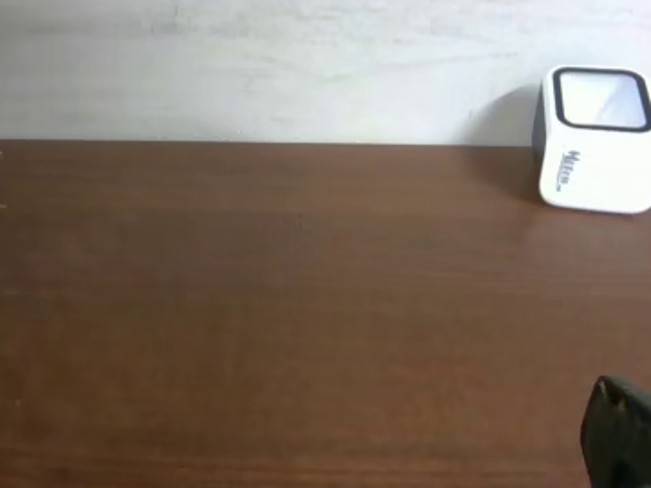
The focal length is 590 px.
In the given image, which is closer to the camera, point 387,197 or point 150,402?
point 150,402

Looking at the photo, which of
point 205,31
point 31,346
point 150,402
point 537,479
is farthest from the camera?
point 205,31

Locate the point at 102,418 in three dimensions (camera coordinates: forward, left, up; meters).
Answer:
(0.306, 0.120, -0.093)

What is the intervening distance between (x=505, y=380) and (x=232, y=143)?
1.263ft

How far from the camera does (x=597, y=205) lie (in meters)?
0.507

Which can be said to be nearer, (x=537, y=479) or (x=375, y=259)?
(x=537, y=479)

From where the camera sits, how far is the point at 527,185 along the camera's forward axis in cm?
55.1

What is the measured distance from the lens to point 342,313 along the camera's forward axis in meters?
0.390

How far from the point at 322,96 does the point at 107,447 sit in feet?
1.361

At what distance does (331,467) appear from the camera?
291 mm

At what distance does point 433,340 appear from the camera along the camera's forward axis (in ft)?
1.220

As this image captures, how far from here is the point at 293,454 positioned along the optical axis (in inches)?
11.64

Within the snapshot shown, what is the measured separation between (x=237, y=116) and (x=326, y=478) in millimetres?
420

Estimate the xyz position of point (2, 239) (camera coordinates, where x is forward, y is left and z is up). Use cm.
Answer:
(44.7, 26.1, 0.3)

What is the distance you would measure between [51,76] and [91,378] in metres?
0.397

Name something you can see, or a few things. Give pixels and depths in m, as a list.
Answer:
- scanner [601, 140]: 0.489 m

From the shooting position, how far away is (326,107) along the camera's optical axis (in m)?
0.608

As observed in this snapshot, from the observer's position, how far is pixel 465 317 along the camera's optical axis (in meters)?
0.392
